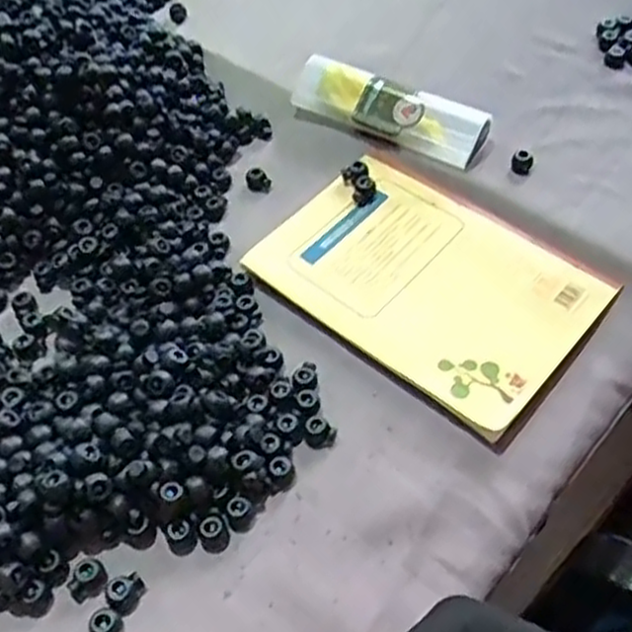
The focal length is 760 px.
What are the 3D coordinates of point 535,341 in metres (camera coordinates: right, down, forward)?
(0.135, 0.015, 0.463)

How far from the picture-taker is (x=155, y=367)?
0.446 metres

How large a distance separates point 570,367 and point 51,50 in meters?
0.434

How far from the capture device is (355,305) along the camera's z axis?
491 mm

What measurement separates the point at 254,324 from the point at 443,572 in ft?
0.631

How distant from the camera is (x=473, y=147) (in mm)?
545

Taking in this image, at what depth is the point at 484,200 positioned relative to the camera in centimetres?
53.0

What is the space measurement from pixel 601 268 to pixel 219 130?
303mm

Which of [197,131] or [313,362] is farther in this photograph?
[197,131]

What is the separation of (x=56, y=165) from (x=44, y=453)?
0.226m

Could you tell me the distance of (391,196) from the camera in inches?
21.40

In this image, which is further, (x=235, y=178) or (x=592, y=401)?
(x=235, y=178)

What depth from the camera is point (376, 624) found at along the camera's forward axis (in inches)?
14.70

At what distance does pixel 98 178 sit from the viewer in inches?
21.63

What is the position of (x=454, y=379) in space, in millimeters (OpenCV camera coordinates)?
(82, 38, 448)

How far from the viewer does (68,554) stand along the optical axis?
402 millimetres

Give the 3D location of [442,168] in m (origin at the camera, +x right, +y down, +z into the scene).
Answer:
(0.093, -0.109, 0.556)

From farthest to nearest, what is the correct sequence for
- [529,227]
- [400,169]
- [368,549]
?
[400,169] > [529,227] > [368,549]

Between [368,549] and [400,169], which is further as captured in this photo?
[400,169]

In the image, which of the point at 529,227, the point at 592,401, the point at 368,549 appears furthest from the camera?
the point at 529,227

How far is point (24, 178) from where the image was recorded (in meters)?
0.536

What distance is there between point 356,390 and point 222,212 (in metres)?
0.181

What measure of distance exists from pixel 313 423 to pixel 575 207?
0.242 meters
